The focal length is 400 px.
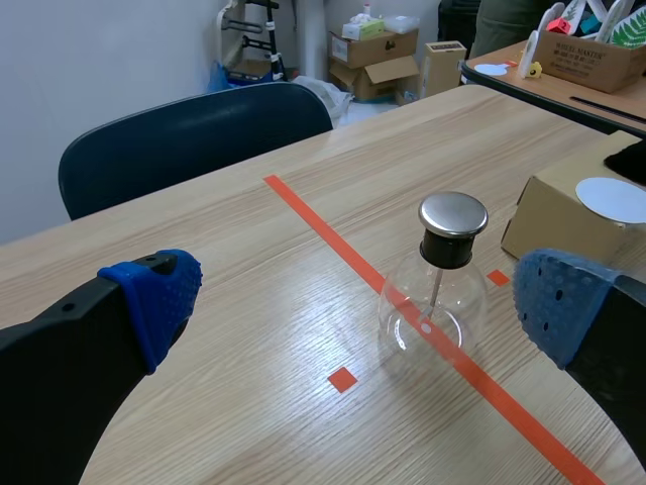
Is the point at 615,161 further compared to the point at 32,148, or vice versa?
the point at 32,148

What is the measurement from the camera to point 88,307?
0.075 m

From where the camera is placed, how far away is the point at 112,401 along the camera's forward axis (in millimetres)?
83

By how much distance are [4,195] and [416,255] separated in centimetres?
112.2

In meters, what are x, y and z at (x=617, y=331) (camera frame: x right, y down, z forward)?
(0.057, 0.016, 0.076)

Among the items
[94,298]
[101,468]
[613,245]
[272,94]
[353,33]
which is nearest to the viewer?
[94,298]

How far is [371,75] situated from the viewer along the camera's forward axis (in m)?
2.169

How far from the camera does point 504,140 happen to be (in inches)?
26.04

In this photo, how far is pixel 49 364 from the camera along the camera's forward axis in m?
0.066

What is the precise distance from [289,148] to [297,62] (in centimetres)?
209.0

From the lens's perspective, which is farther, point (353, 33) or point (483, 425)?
point (353, 33)

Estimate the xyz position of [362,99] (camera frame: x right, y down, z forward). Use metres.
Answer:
(0.215, -0.879, 2.306)

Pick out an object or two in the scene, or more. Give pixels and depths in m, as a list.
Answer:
- flask (435, 302): 0.323 m

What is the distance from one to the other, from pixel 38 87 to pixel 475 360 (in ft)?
3.902

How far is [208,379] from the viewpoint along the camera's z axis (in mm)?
362

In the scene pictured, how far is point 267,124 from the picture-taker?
2.177 feet

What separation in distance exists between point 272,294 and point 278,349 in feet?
0.227

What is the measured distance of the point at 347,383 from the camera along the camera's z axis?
35.8 centimetres
